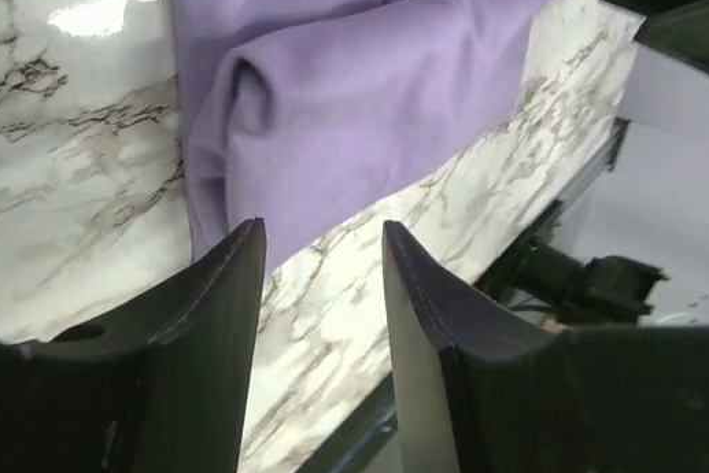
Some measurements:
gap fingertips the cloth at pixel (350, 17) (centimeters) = 8.8
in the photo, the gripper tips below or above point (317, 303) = above
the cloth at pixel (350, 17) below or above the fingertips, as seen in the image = above
